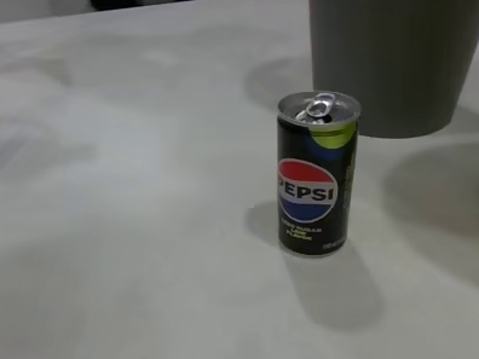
The z-distance from the camera to the can seen at x=316, y=145 is 28.3 centimetres.
The can seen at x=316, y=145 is roughly 4.7 centimetres across.
Lengthwise, the can seen at x=316, y=145 comes in at around 10.9 centimetres.
